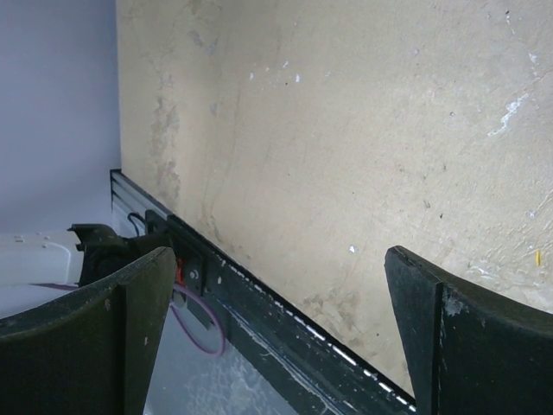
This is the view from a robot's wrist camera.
Question: how far is the surface at (197, 311) from the surface at (123, 349) in real life
Answer: Roughly 19.3 inches.

Question: does the surface at (197, 311) sit further than 10 inches away from the lens
Answer: Yes.

Question: closer to camera: the surface at (143, 198) or the surface at (516, 378)?
Answer: The surface at (516, 378).

